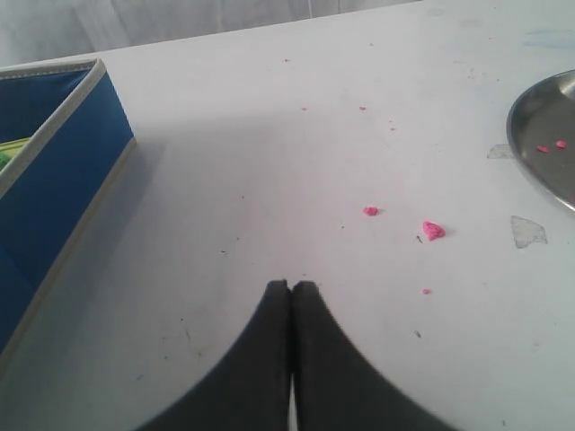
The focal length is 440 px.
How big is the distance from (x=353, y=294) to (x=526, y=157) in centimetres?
19.6

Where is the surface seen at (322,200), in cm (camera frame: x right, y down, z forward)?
(2.9, 0.4, 35.8)

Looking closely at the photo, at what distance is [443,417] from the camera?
0.23 metres

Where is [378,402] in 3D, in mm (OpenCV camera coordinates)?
(14, 30, 66)

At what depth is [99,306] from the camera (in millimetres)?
303

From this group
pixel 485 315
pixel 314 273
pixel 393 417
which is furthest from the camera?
pixel 314 273

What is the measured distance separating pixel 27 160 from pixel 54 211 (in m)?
0.05

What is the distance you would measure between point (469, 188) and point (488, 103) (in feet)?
0.44

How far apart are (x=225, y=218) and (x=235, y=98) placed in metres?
0.20

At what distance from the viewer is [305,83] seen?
1.704ft

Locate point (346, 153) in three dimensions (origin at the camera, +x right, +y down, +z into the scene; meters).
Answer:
(0.055, -0.039, 0.404)

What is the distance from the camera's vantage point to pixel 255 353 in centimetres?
8.1

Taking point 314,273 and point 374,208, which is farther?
point 374,208

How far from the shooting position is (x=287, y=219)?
1.136 ft

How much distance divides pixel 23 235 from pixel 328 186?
0.739ft

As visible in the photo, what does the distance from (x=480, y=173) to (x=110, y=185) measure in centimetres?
32.2

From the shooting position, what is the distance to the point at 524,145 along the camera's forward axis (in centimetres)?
37.6

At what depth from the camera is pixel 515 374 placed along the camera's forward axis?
0.24 meters

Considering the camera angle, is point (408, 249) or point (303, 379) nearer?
point (303, 379)

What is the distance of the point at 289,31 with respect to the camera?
0.65 meters

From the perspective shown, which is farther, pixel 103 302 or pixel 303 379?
pixel 103 302

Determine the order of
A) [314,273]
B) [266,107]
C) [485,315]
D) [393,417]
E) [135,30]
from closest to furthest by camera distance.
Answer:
[393,417] < [485,315] < [314,273] < [266,107] < [135,30]

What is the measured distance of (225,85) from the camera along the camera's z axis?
54.0 cm
